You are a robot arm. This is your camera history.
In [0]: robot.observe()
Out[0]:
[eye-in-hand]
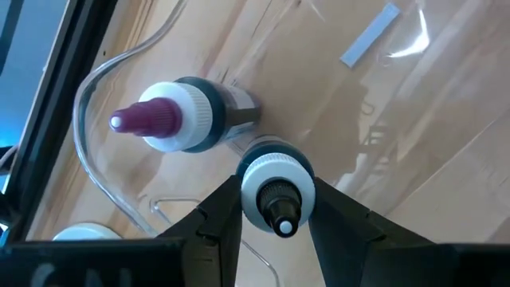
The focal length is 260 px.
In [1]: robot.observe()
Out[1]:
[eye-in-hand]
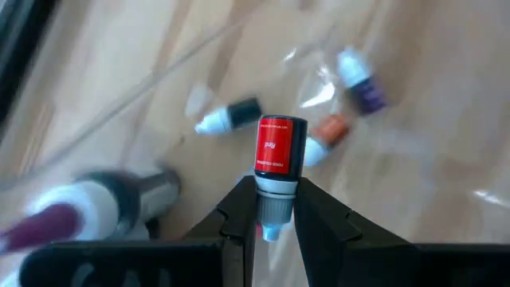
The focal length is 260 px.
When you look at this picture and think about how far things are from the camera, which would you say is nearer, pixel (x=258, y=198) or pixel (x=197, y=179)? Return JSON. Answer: {"answer": "pixel (x=258, y=198)"}
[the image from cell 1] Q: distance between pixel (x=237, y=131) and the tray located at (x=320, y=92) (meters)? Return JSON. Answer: {"answer_m": 0.069}
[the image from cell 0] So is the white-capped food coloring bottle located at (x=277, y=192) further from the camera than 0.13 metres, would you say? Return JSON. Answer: {"answer": false}
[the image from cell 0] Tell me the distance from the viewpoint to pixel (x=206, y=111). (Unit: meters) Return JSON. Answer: {"answer_m": 0.098}
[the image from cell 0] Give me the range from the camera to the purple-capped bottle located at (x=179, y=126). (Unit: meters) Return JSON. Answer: {"answer_m": 0.091}
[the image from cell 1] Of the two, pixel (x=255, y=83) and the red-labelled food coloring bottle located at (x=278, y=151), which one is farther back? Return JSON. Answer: {"answer": "pixel (x=255, y=83)"}
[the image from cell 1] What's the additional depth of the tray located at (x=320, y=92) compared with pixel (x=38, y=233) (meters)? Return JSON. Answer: {"answer_m": 0.108}
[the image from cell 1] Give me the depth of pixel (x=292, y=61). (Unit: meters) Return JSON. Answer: {"answer_m": 0.193}
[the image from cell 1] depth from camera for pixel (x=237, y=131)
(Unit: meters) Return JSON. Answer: {"answer_m": 0.192}
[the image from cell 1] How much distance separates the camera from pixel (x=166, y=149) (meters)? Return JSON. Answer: {"answer_m": 0.193}
